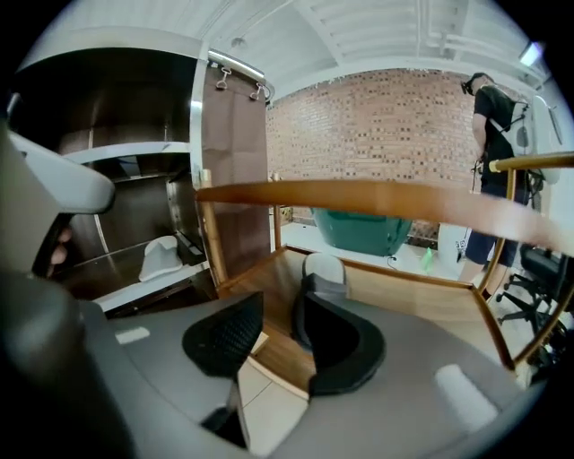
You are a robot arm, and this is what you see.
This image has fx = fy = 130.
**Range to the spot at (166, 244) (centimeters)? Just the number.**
35.2

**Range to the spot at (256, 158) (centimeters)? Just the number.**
42.7

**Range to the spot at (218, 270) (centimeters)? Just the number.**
28.8

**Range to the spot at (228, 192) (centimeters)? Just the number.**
15.3

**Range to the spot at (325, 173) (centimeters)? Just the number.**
199.6

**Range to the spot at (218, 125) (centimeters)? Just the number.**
30.5

